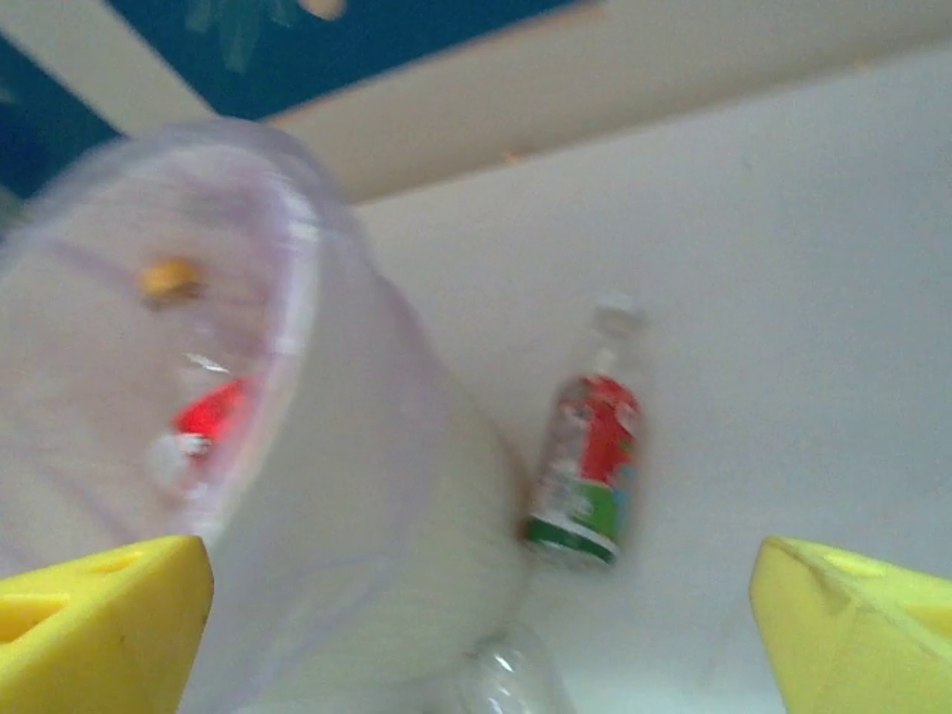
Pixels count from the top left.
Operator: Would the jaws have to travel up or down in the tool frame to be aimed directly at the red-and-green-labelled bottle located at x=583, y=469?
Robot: down
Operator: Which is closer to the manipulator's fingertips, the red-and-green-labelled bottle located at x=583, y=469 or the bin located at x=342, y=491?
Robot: the bin
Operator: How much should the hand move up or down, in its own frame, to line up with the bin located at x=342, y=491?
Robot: down: 6.3 cm
